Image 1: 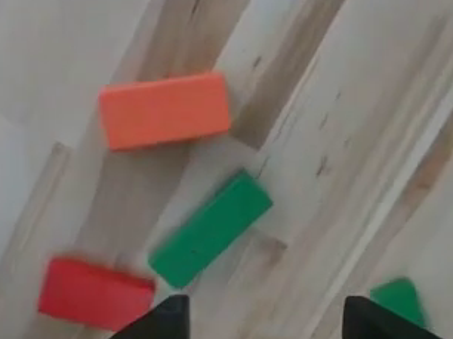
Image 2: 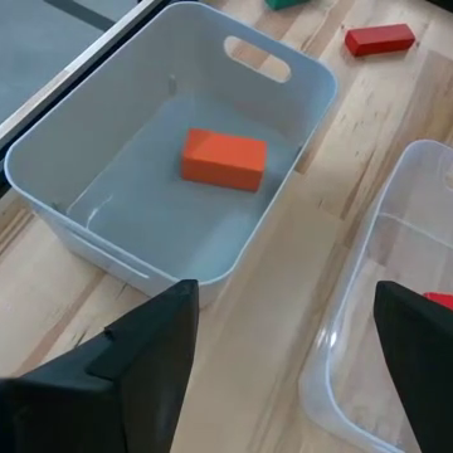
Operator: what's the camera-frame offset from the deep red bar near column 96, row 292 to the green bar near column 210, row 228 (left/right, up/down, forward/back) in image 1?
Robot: right by 6.5 cm, then up by 3.6 cm, then back by 0.3 cm
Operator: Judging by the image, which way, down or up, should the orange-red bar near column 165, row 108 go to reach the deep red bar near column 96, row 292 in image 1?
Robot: down
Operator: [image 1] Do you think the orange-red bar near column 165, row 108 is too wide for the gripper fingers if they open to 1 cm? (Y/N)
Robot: Y
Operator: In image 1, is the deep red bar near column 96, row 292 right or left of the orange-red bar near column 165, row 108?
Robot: left
